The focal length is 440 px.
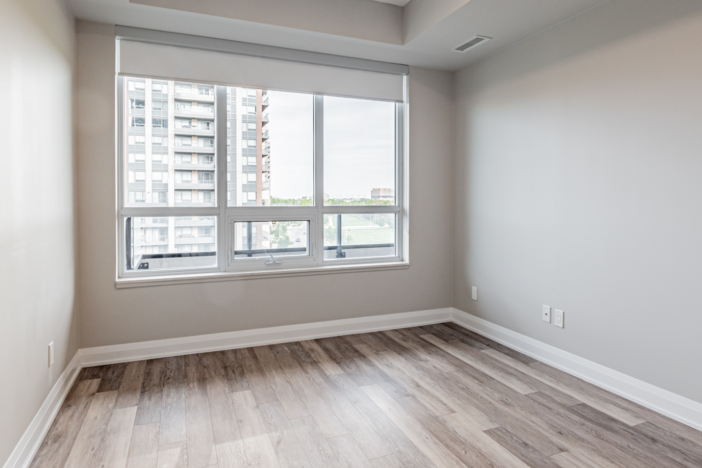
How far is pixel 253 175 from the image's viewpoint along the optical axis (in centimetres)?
363

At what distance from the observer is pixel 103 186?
313 cm

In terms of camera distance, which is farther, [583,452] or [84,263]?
[84,263]

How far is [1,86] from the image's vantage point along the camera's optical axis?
5.70 ft

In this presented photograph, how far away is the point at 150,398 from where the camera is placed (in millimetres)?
2672

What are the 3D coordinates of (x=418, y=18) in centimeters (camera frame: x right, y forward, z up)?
(50, 322, 162)

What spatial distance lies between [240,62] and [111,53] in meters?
0.89

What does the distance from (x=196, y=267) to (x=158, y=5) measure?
186 centimetres

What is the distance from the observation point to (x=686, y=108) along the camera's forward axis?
227cm

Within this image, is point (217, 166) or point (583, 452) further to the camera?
point (217, 166)

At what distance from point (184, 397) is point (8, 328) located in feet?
3.55

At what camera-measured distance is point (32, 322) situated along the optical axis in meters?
2.15

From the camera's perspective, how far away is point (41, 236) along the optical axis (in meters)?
2.27

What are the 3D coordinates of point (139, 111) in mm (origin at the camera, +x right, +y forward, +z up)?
(-1565, 3274, 909)

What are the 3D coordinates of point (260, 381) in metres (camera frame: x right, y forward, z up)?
(-0.57, 2.89, -0.93)

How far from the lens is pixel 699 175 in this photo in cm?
223

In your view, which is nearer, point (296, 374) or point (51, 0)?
point (51, 0)

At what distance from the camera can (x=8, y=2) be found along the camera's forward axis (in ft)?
5.84

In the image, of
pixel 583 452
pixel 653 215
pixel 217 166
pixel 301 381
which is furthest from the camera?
pixel 217 166

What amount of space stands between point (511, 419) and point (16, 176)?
104 inches

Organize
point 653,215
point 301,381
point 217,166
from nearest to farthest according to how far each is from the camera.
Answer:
point 653,215
point 301,381
point 217,166

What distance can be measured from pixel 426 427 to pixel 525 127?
7.48ft

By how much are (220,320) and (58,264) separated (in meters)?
1.22
